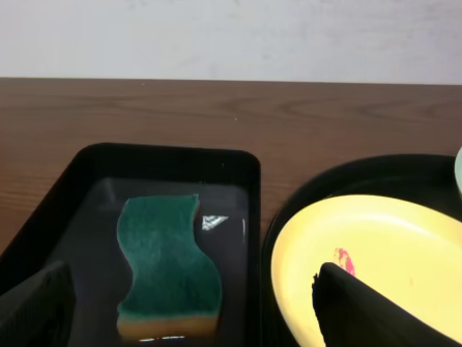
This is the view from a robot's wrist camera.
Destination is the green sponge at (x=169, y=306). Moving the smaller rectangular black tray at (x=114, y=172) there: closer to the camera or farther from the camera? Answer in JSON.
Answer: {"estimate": "closer"}
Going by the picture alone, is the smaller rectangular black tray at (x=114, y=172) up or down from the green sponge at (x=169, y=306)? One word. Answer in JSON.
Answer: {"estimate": "up"}
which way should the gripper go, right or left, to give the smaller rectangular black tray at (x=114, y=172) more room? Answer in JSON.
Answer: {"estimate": "right"}
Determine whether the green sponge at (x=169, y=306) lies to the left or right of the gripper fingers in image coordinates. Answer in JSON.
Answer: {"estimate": "left"}
